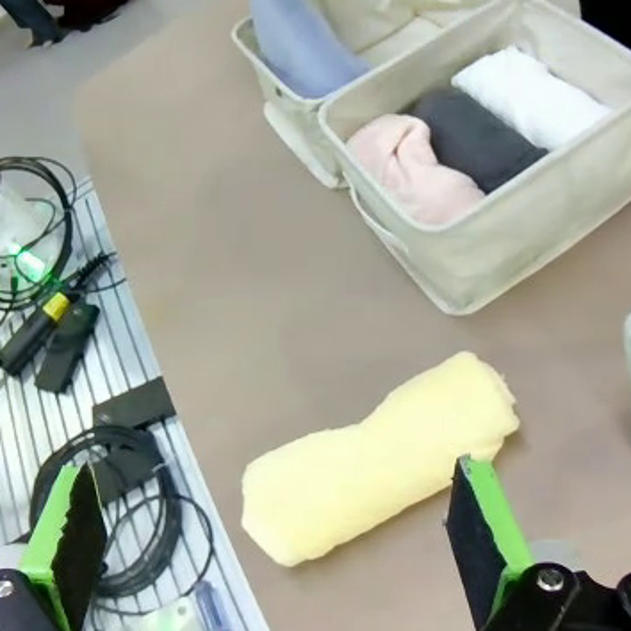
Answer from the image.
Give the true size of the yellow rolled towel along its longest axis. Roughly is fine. roughly 241 millimetres
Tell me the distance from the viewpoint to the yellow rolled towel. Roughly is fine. roughly 488 millimetres
